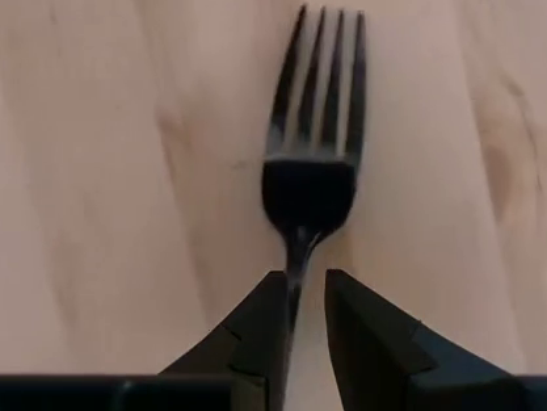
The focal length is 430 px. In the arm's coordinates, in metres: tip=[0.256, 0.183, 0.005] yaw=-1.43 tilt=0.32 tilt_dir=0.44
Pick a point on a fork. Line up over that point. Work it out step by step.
Fork: at (308, 175)
Where the gripper would land: (310, 279)
Gap right in the image ~ -0.001 m
Gap up in the image ~ 0.027 m
Image right, in the arm's axes = (cos(yaw), sin(yaw)) = (cos(-1.43), sin(-1.43)) = (0.140, -0.990)
Image up, in the arm's axes = (-sin(yaw), cos(yaw)) = (0.990, 0.140)
Move = gap right * image right + gap up * image up = -0.001 * (0.140, -0.990) + 0.027 * (0.990, 0.140) = (0.027, 0.005) m
Goal = tip + move = (0.256, 0.183) + (0.027, 0.005) = (0.283, 0.188) m
Distance to move = sqrt(0.027**2 + 0.005**2) = 0.027 m
Already lined up (within 0.02 m)? 0.027 >= 0.02, so no
